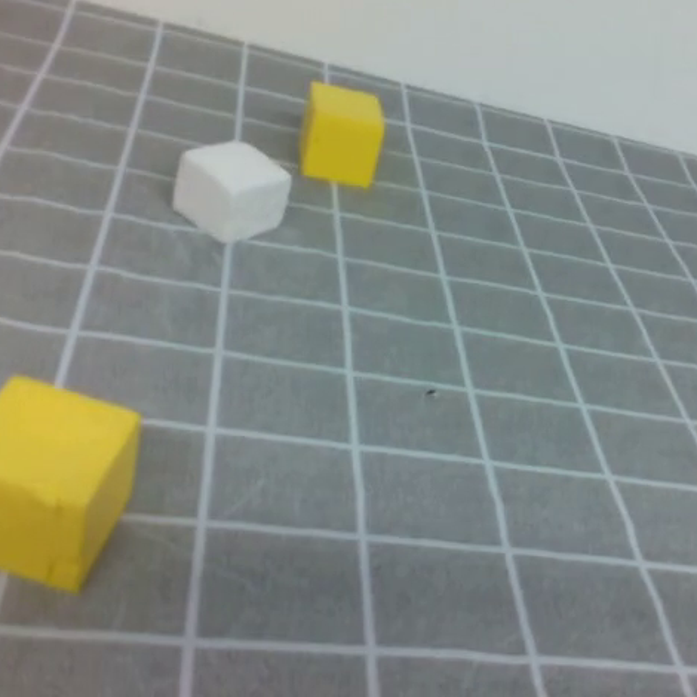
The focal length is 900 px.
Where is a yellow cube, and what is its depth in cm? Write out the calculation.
Location: (51, 453)
Opposite edges: (11, 571), (69, 392)
Size in the image = sqrt((69 - 11)^2 + (571 - 392)^2) = 188 px
Actual size ≈ 4.7 cm
Distance from the camera = focal length * actual size / size in the image = 900 * 4.7 / 188 = 22.5 cm
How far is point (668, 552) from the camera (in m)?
0.31
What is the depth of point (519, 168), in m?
0.52
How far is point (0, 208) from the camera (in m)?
0.35
